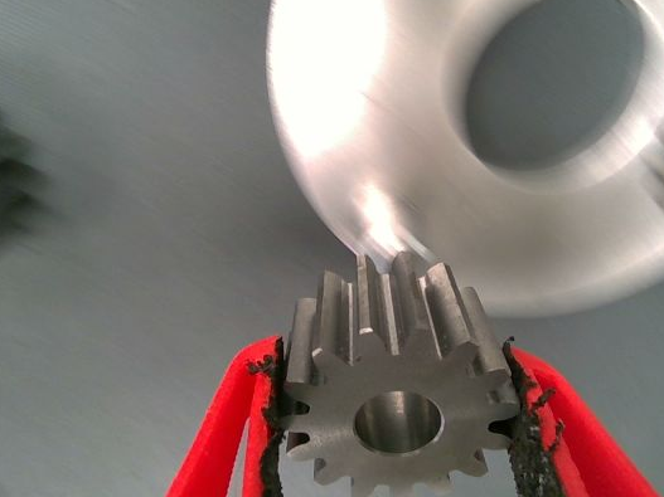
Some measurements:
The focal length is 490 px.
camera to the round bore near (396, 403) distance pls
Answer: 9.2 centimeters
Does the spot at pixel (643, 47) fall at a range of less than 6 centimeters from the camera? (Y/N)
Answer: N
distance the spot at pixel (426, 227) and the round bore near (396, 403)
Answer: 6.4 centimeters
